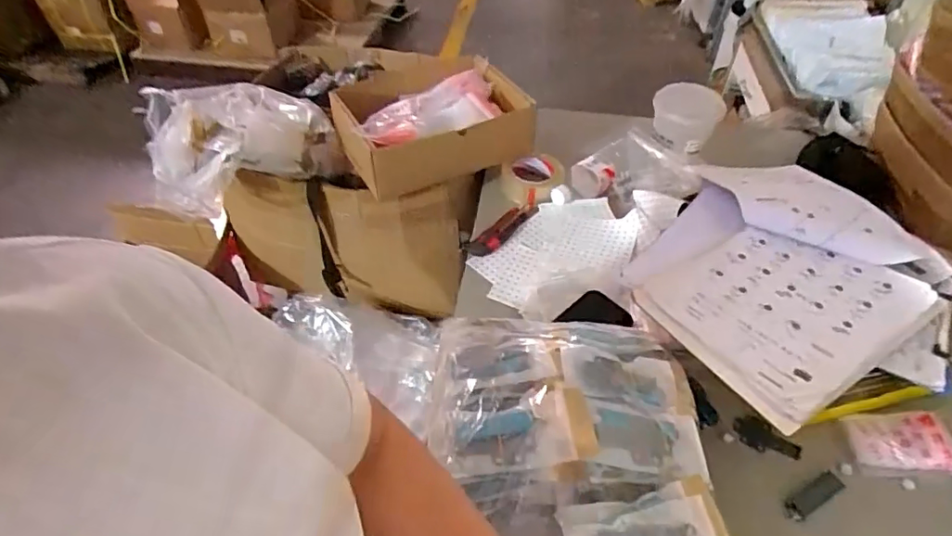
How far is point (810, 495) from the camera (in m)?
0.621
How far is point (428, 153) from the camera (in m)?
0.882
